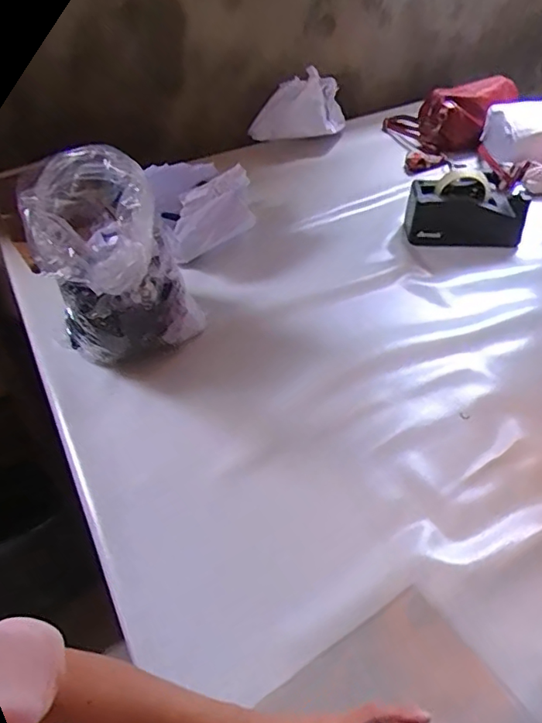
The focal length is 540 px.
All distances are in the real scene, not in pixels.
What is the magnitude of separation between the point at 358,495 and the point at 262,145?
2.689 ft

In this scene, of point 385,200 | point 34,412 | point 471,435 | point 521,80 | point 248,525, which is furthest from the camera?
point 521,80

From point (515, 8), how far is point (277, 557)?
4.928 ft

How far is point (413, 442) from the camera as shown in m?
0.700

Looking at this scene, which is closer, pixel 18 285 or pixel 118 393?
pixel 118 393

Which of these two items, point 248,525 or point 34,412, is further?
point 34,412

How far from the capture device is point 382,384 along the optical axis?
752 mm

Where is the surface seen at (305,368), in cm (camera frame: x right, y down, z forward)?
(5.1, 1.0, 79.3)

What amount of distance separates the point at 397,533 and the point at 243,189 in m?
0.603

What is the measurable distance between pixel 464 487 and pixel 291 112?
0.871 meters

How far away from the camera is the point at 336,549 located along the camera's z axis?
1.961 feet

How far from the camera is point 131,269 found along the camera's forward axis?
24.02 inches

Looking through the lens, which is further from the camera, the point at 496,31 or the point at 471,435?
the point at 496,31

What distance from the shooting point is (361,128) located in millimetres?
1232

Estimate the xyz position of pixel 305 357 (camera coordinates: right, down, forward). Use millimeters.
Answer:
(52, -6, 812)

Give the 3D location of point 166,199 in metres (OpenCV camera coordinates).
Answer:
(-0.191, -0.295, 0.980)

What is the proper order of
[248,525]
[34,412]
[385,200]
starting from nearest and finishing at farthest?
[248,525] < [385,200] < [34,412]

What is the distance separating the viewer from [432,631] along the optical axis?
540 millimetres

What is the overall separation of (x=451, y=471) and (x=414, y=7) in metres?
1.114

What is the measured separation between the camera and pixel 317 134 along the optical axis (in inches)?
48.63

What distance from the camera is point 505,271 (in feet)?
3.032

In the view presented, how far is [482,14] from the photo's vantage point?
1.356m

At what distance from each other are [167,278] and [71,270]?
0.152 m
